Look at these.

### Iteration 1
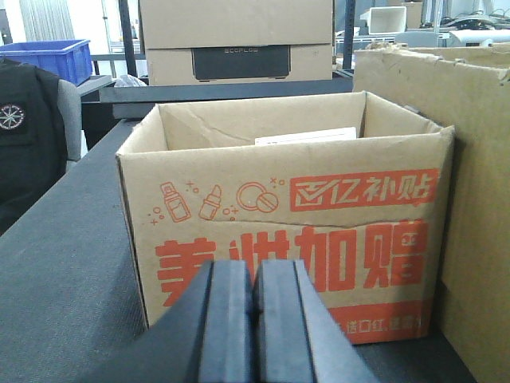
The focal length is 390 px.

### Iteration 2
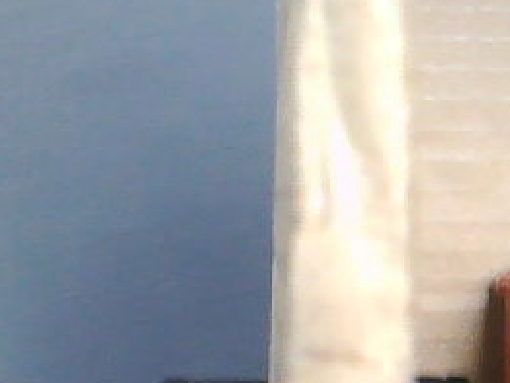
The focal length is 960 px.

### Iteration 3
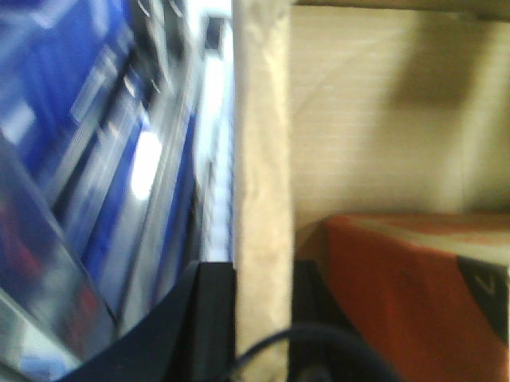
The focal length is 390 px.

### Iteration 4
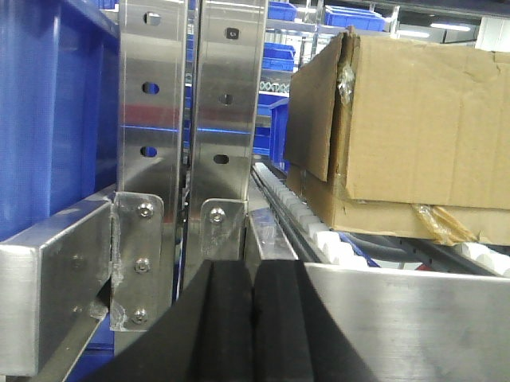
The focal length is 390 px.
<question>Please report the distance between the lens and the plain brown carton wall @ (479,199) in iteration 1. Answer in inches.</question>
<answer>9.8</answer>
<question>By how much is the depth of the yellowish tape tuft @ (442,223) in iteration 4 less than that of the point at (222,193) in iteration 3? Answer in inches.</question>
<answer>3.9</answer>
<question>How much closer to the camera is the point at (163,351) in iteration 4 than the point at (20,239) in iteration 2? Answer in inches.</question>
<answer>19.0</answer>
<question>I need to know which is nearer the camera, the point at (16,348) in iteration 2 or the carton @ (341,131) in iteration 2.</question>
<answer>carton @ (341,131) in iteration 2</answer>
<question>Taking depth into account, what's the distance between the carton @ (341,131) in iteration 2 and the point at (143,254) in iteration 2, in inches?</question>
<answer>18.7</answer>
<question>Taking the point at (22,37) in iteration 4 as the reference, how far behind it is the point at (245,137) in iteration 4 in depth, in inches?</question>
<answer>3.3</answer>
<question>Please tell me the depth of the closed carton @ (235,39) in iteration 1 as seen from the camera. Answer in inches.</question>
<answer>39.1</answer>
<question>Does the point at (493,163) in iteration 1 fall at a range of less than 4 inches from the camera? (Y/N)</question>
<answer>N</answer>
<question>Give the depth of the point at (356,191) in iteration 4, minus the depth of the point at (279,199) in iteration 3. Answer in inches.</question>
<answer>11.8</answer>
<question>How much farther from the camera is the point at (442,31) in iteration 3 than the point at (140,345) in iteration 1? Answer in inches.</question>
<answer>7.6</answer>
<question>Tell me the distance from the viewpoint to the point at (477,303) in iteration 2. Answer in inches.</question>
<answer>9.7</answer>
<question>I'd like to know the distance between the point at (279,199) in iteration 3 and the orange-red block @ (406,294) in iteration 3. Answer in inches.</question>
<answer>4.7</answer>
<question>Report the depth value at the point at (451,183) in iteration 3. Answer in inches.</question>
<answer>10.5</answer>
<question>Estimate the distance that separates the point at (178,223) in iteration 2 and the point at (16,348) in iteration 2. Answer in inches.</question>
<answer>4.5</answer>
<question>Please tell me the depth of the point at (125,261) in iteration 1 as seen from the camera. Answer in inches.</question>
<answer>16.5</answer>
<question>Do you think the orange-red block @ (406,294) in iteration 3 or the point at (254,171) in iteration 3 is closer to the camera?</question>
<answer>point at (254,171) in iteration 3</answer>
